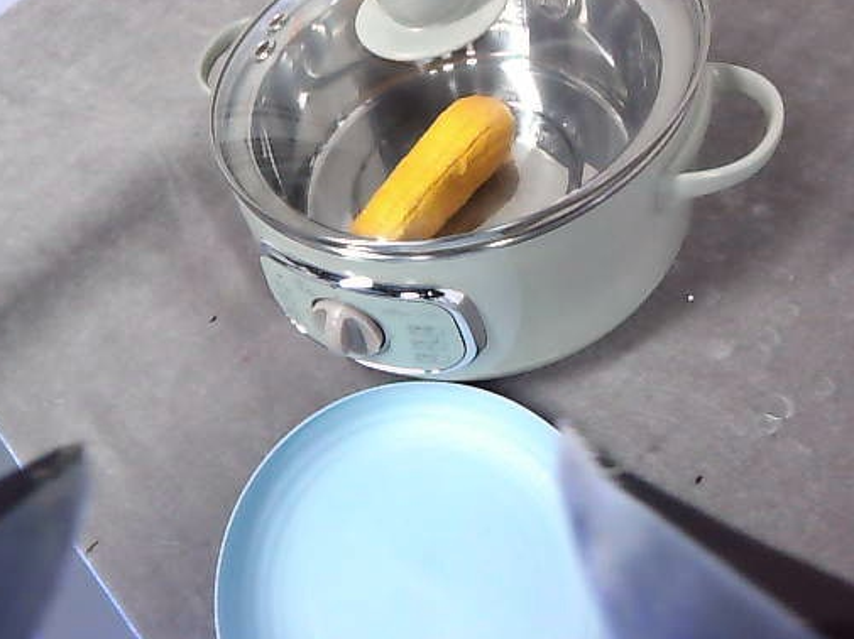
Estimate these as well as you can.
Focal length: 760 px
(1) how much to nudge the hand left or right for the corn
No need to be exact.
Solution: right by 6 cm
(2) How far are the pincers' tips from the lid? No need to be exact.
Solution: 39 cm
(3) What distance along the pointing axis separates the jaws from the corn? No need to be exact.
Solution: 29 cm
